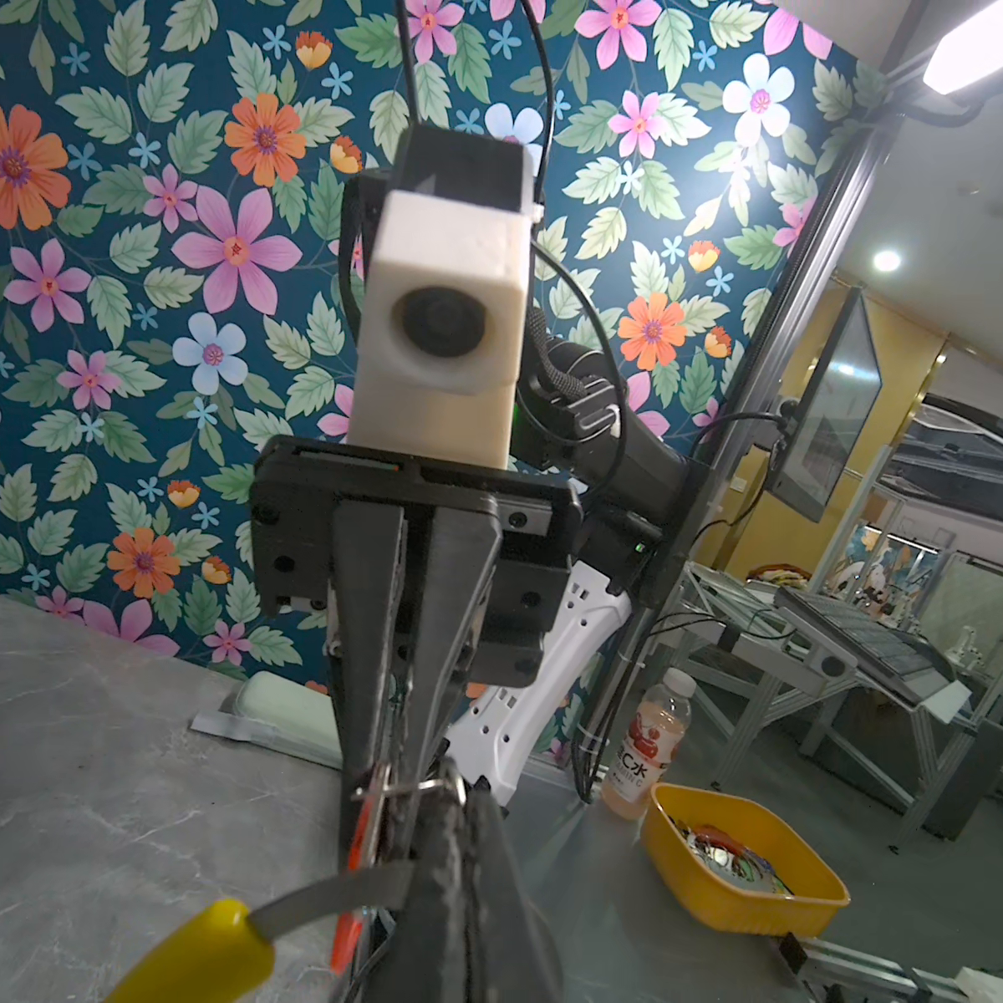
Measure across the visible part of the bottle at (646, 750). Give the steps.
Actual span ≈ 19.8 cm
Endpoints: (617, 813), (684, 672)
Apparent span = √((684 − 617)² + (813 − 672)²) = 156 px
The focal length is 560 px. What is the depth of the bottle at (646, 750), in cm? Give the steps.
Distance = focal length × actual span / apparent span = 560 × 19.8 / 156 = 71.1 cm
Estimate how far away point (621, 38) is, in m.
0.638
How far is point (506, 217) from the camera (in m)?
0.118
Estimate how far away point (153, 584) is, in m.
0.735
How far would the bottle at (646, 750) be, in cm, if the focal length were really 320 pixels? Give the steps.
Distance = focal length × actual span / apparent span = 320 × 19.8 / 156 = 40.6 cm
